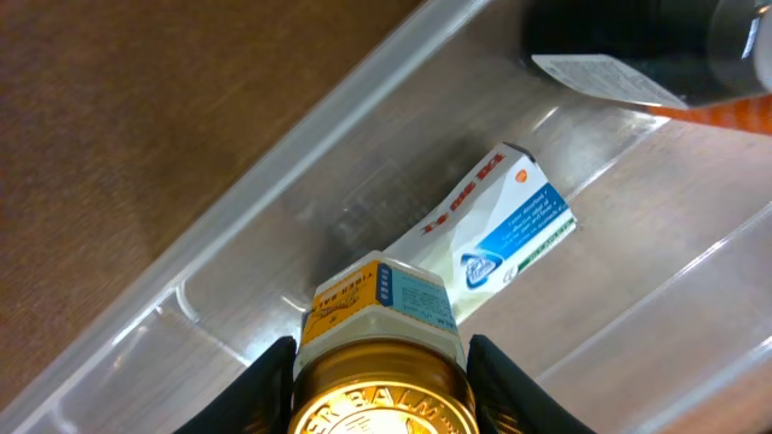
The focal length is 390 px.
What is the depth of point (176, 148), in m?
0.163
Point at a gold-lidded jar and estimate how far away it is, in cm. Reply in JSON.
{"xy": [384, 386], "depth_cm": 7.1}
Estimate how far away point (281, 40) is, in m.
0.155
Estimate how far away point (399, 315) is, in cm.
8.3
